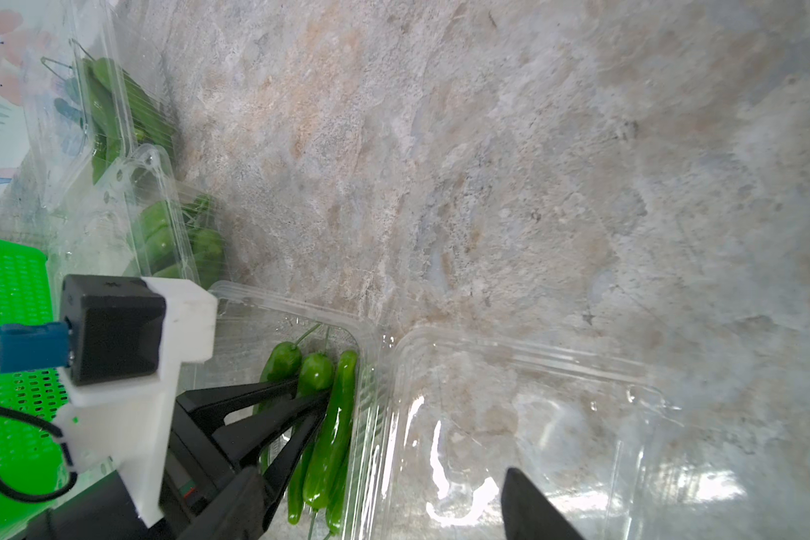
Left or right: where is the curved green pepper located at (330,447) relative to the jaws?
Confirmed: left.

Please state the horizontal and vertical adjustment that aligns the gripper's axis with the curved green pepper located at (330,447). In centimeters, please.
It's 3.7 cm left and 8.7 cm down in the gripper's frame.

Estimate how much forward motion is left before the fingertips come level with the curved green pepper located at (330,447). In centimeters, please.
Around 8.6 cm forward.

